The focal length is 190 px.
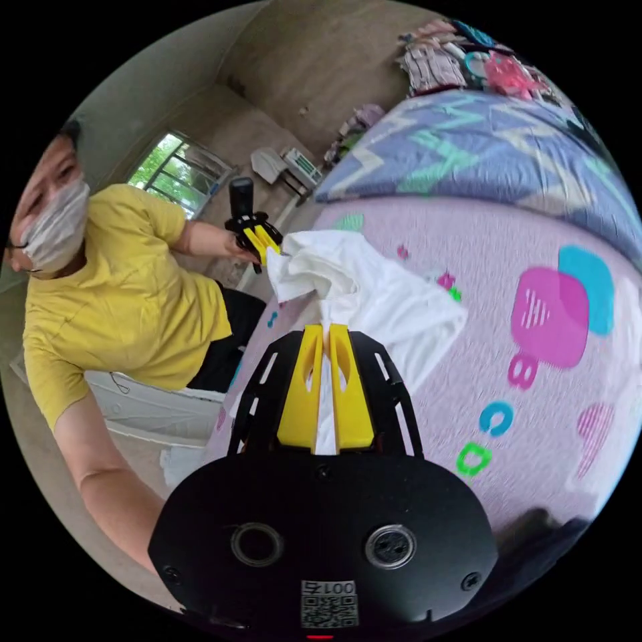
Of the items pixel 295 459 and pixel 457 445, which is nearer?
pixel 295 459

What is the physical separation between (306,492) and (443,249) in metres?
0.367

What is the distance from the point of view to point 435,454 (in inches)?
7.34

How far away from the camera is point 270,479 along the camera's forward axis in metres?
0.042

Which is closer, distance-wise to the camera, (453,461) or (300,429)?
(300,429)

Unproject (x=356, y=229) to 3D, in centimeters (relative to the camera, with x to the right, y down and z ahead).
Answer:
(8.4, -25.7, 45.0)

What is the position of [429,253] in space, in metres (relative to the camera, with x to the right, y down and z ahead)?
(0.190, -0.136, 0.294)

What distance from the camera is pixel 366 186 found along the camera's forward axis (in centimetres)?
42.9

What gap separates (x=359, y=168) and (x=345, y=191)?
0.091 m

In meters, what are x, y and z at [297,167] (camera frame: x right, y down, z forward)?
(-0.422, -2.628, 2.415)

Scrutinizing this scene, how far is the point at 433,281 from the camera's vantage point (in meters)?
0.275

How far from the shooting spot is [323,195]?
57.2 centimetres

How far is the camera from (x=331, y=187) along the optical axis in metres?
0.524

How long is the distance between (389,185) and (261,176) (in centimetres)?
296.4

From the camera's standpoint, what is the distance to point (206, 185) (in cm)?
216.8

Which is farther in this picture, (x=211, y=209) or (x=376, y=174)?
(x=211, y=209)

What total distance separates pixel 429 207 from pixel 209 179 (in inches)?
137.14

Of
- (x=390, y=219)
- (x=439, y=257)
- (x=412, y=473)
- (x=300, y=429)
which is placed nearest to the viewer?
(x=412, y=473)

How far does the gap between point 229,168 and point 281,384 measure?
12.420 ft

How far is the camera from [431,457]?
0.620 feet

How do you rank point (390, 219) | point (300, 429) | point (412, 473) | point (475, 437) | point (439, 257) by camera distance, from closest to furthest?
point (412, 473) → point (300, 429) → point (475, 437) → point (439, 257) → point (390, 219)

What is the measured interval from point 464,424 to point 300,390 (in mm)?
232

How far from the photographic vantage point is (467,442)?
166 millimetres
